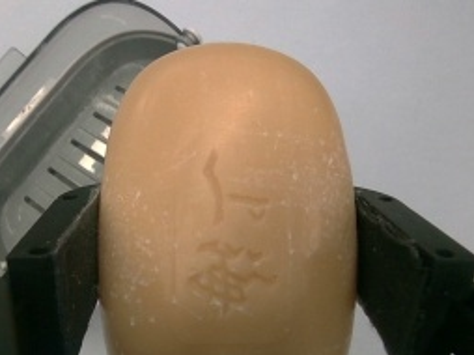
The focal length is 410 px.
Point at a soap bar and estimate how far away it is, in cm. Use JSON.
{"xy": [228, 238], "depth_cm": 7.7}
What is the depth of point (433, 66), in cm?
22.3
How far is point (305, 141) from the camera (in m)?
0.084
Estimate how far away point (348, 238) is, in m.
0.088
